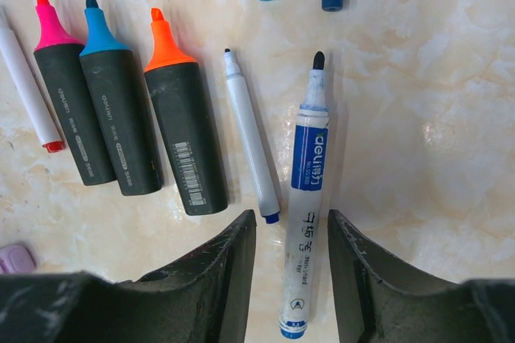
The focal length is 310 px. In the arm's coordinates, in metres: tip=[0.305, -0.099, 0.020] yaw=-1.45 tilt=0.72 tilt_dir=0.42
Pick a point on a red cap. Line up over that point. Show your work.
Red cap: at (54, 146)
Spot straight below the gripper: (292, 216)
Gap right in the picture ≈ -0.147 m
Gap up in the picture ≈ 0.029 m
Picture right, in the arm's axes = (cos(yaw), sin(yaw)) = (cos(-1.45), sin(-1.45)) = (0.121, -0.993)
Picture up, in the arm's axes = (-sin(yaw), cos(yaw)) = (0.993, 0.121)
Move = gap right × picture right + gap up × picture up = -0.147 × (0.121, -0.993) + 0.029 × (0.993, 0.121) = (0.011, 0.149) m
Goal = tip + move = (0.305, -0.099) + (0.011, 0.149) = (0.316, 0.050) m
Length of the move = √(0.011² + 0.149²) = 0.149 m
Lined up to begin with (within 0.02 m)? 0.149 ≥ 0.02, so no
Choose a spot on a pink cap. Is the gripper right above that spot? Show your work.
Pink cap: at (54, 36)
Spot straight below the gripper: (292, 216)
Gap right in the picture ≈ -0.123 m
Gap up in the picture ≈ 0.087 m
Picture right, in the arm's axes = (cos(yaw), sin(yaw)) = (cos(-1.45), sin(-1.45)) = (0.121, -0.993)
Picture up, in the arm's axes = (-sin(yaw), cos(yaw)) = (0.993, 0.121)
Move = gap right × picture right + gap up × picture up = -0.123 × (0.121, -0.993) + 0.087 × (0.993, 0.121) = (0.072, 0.133) m
Goal = tip + move = (0.305, -0.099) + (0.072, 0.133) = (0.377, 0.034) m
Length of the move = √(0.072² + 0.133²) = 0.151 m
Lined up (within 0.02 m)? 0.151 ≥ 0.02, so no
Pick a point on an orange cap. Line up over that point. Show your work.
Orange cap: at (168, 56)
Spot straight below the gripper: (292, 216)
Gap right in the picture ≈ -0.058 m
Gap up in the picture ≈ 0.073 m
Picture right, in the arm's axes = (cos(yaw), sin(yaw)) = (cos(-1.45), sin(-1.45)) = (0.121, -0.993)
Picture up, in the arm's axes = (-sin(yaw), cos(yaw)) = (0.993, 0.121)
Move = gap right × picture right + gap up × picture up = -0.058 × (0.121, -0.993) + 0.073 × (0.993, 0.121) = (0.065, 0.066) m
Goal = tip + move = (0.305, -0.099) + (0.065, 0.066) = (0.370, -0.033) m
Length of the move = √(0.065² + 0.066²) = 0.093 m
Lined up to begin with (within 0.02 m)? 0.093 ≥ 0.02, so no
